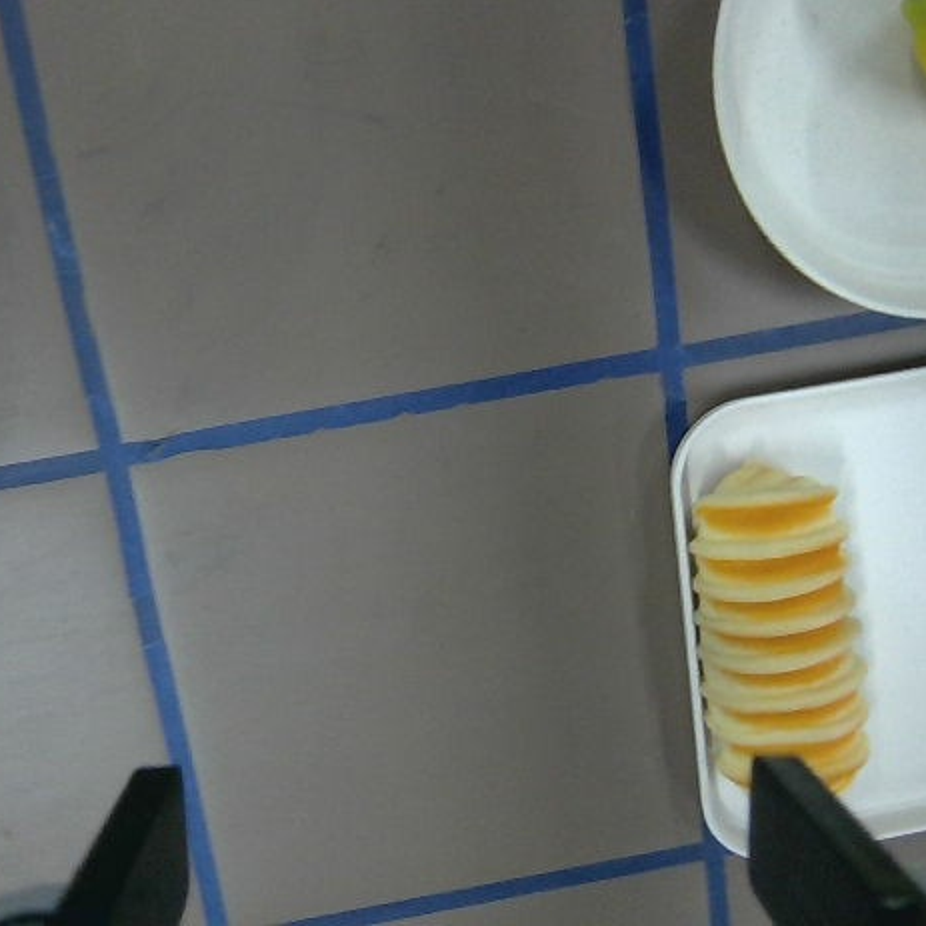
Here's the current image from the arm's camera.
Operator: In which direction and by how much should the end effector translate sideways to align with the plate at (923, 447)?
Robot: right by 22.1 cm
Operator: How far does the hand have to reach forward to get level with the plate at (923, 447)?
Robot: 25.4 cm
